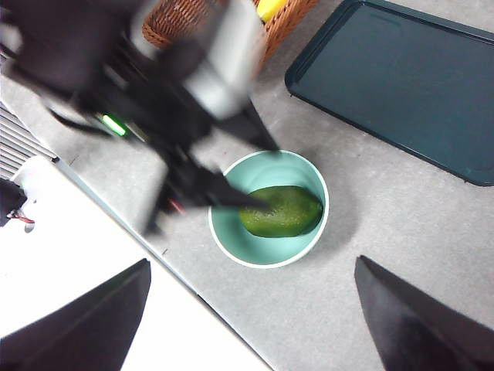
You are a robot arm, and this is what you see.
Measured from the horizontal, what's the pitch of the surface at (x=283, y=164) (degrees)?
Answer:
71 deg
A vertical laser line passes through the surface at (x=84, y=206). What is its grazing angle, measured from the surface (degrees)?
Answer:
90 deg
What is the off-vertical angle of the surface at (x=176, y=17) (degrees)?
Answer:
34 deg
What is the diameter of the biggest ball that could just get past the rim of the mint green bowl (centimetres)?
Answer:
11 cm
